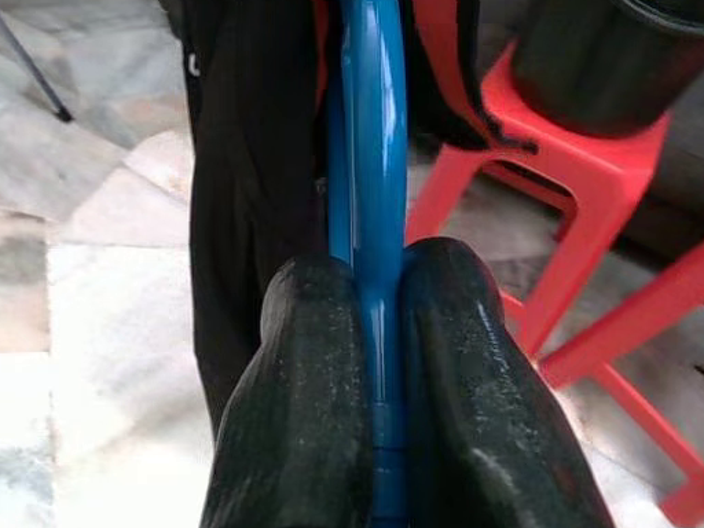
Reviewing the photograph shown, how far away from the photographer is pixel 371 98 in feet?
0.283

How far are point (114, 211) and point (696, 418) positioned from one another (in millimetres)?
1165

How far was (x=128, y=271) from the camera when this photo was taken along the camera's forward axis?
1021 millimetres

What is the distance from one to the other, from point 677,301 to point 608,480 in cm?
35.4

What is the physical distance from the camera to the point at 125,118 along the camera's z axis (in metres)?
1.251

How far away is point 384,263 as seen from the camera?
0.087m

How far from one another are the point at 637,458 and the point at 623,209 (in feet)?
1.587

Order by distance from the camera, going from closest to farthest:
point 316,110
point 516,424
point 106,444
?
point 516,424 → point 316,110 → point 106,444

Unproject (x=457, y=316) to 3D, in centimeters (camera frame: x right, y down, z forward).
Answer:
(1.3, 0.7, 7.1)

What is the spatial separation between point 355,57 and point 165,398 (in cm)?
90.1

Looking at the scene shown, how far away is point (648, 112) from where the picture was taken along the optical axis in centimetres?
71.5

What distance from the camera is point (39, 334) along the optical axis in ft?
3.030

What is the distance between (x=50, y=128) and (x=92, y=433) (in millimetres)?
709

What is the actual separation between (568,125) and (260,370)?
0.786 metres

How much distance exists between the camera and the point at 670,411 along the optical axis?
3.431 ft

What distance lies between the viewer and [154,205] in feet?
3.671

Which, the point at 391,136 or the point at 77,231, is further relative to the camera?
the point at 77,231

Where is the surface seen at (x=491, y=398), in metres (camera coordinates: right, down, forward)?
(0.015, 0.014, 0.061)

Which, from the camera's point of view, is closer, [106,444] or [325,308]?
[325,308]

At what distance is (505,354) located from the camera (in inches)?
2.62

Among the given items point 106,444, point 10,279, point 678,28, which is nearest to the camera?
point 678,28

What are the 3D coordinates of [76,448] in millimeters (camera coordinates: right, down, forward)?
(-415, 278, 835)

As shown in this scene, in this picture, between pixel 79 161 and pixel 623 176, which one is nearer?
pixel 623 176
